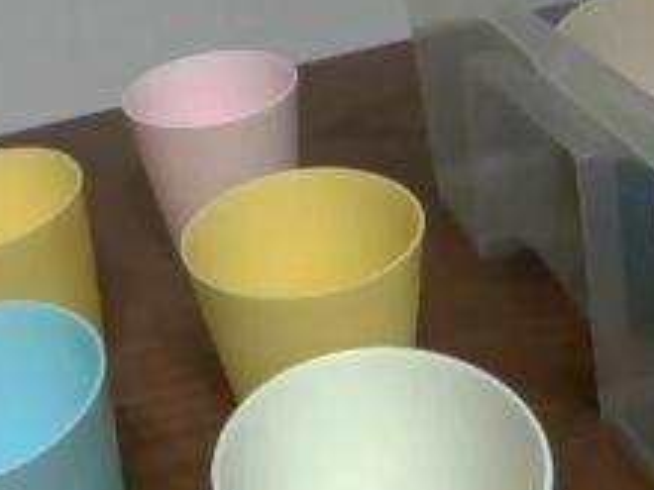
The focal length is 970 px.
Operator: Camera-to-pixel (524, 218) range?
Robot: approximately 40.1 cm
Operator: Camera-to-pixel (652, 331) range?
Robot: approximately 28.7 cm
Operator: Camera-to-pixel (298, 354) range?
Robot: approximately 29.9 cm
